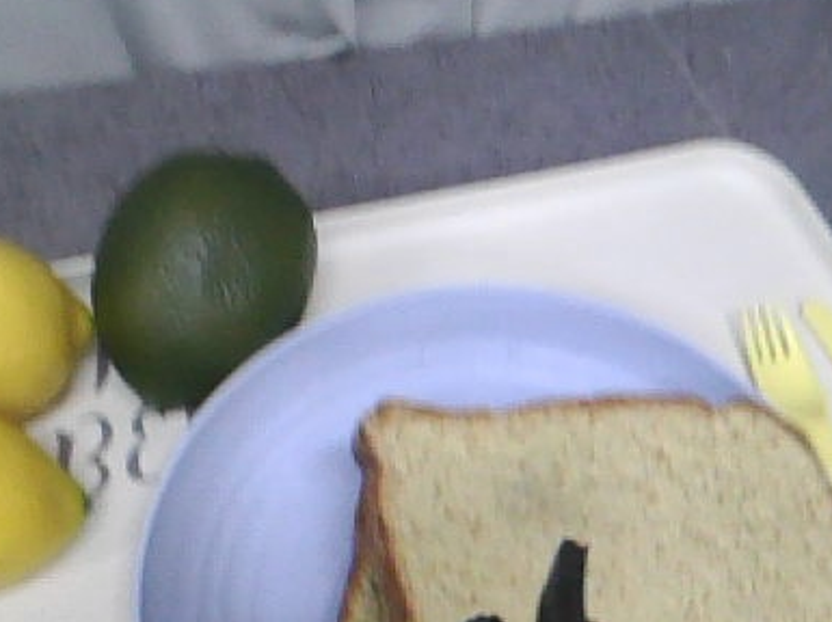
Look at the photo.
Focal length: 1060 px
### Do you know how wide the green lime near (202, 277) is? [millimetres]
77 mm.

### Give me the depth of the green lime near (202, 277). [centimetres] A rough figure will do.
31 cm.

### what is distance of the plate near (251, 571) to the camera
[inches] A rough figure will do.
13 in.

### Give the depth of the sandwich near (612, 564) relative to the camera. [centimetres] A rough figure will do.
29 cm.

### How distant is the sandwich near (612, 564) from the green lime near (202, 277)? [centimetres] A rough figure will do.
15 cm.

